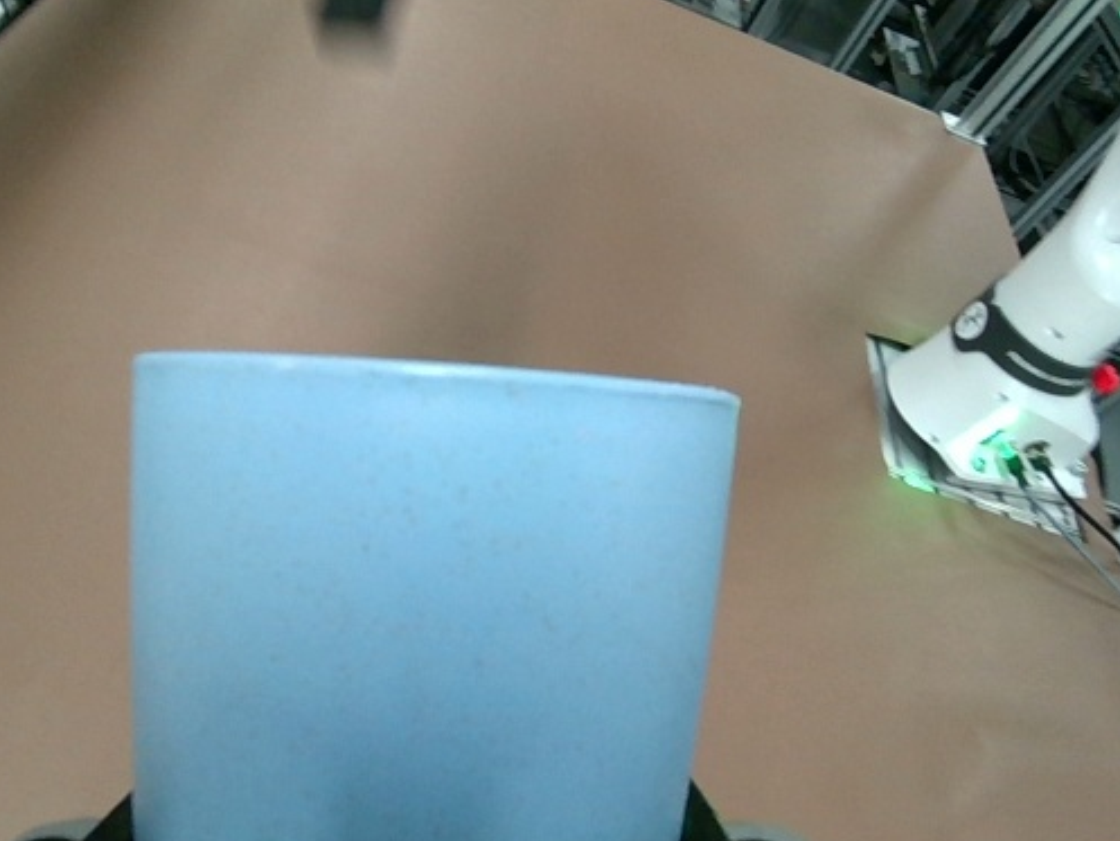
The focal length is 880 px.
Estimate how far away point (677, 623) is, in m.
0.098
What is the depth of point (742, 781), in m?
0.603
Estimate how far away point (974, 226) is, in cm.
116.4
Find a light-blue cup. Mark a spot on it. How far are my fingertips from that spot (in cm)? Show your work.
Where the fingertips would meet: at (430, 755), depth ≈ 16.4 cm
Light-blue cup: at (424, 582), depth ≈ 8.4 cm
Forward = object depth - fingertip depth = 8.4 - 16.4 = -8.0 cm
Right of the fingertips ≈ 0.5 cm
Down from the fingertips ≈ -4.7 cm
Straight-line distance = sqrt(forward^2 + right^2 + down^2) = sqrt((-8.0)^2 + 0.5^2 + (-4.7)^2) = 9.3 cm
